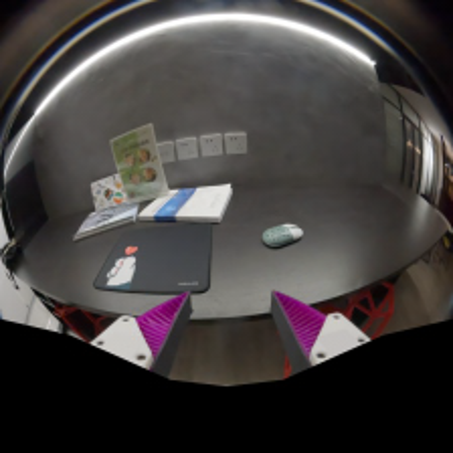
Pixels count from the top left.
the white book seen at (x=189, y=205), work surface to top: 3.4 cm
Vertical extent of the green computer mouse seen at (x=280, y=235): 2.7 cm
